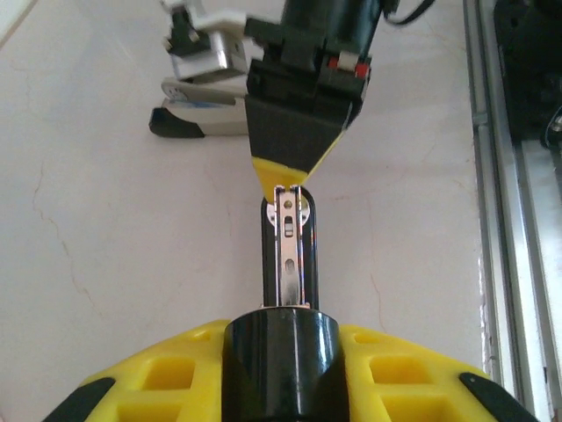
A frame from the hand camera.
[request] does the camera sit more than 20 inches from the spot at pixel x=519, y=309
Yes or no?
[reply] no
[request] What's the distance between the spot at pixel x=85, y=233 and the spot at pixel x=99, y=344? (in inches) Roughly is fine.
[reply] 5 inches
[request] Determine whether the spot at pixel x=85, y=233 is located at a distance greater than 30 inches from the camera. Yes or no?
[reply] no
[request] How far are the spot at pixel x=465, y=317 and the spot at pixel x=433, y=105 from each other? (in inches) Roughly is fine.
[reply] 8 inches
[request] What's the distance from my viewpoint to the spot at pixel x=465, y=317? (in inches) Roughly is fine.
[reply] 10 inches
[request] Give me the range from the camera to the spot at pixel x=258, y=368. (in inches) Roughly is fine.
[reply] 3 inches
